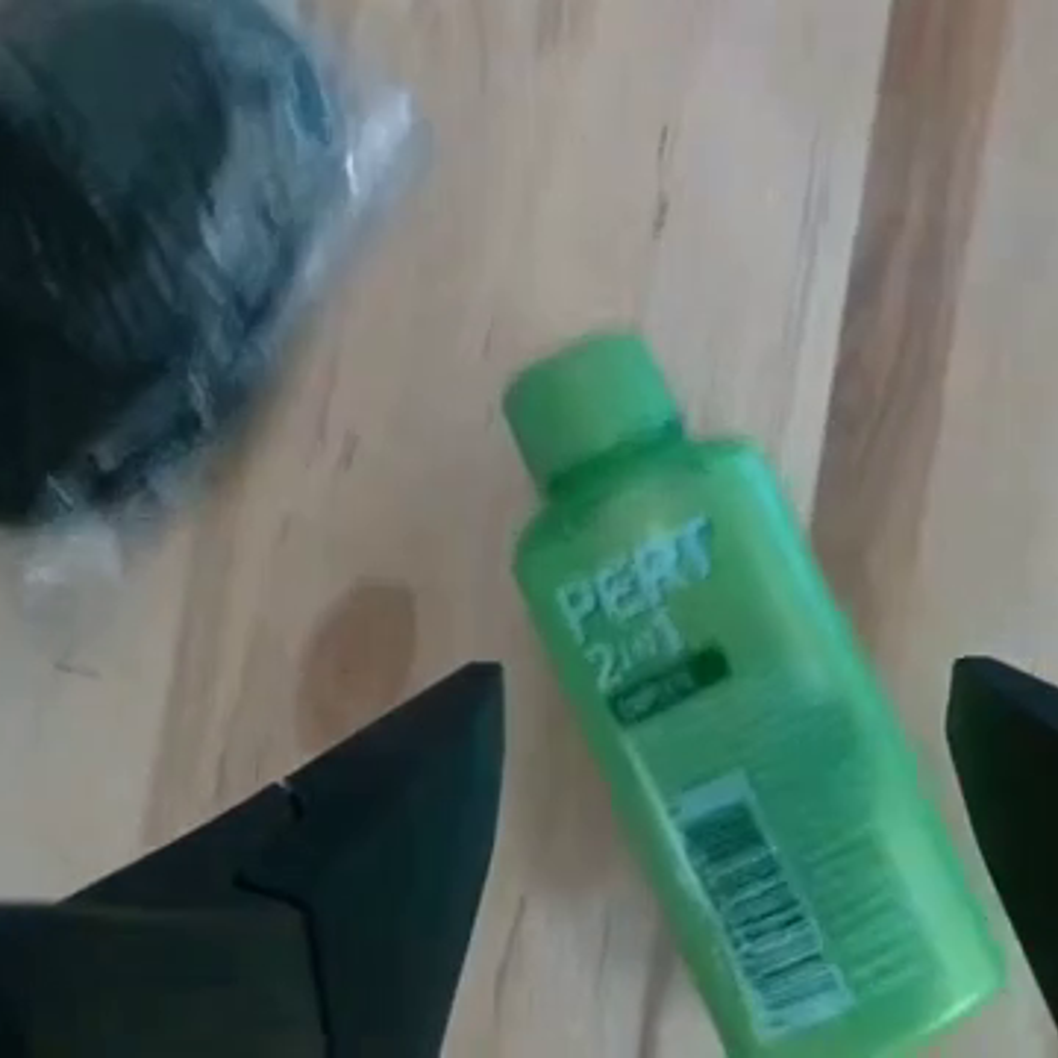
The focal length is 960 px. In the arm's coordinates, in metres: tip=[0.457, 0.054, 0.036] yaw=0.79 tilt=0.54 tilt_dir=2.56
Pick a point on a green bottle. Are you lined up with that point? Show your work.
Green bottle: at (724, 689)
Where the gripper would land: (747, 689)
Error right in the picture: about -0.003 m
Error up in the picture: about 0.000 m
Picture right, in the arm's axes = (cos(yaw), sin(yaw)) = (cos(0.79), sin(0.79)) = (0.704, 0.710)
Picture up, in the arm's axes = (-sin(yaw), cos(yaw)) = (-0.710, 0.704)
Move = error right * picture right + error up * picture up = -0.003 * (0.704, 0.710) + 0.000 * (-0.710, 0.704) = (-0.002, -0.002) m
New position = tip + move = (0.457, 0.054) + (-0.002, -0.002) = (0.455, 0.052) m
Distance to move = sqrt((-0.002)^2 + (-0.002)^2) = 0.003 m
Lined up (within 0.02 m)? 0.003 < 0.02, so yes
